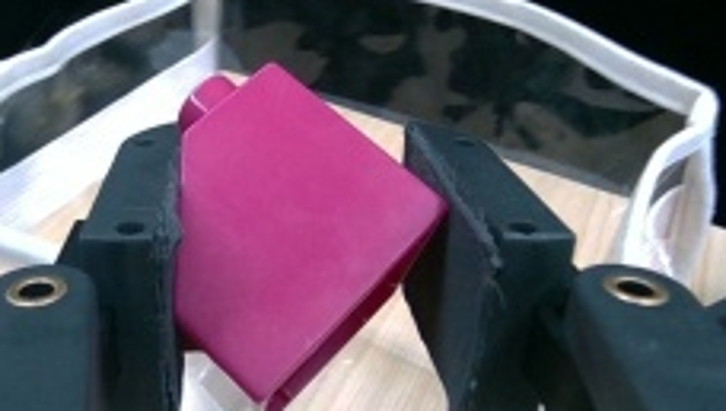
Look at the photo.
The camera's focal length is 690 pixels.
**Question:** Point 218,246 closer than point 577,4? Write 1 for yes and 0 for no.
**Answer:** 1

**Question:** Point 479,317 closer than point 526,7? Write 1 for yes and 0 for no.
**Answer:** 1

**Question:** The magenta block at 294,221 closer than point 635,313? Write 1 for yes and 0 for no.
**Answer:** 0

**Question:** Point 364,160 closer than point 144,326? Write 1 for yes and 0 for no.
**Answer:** 0

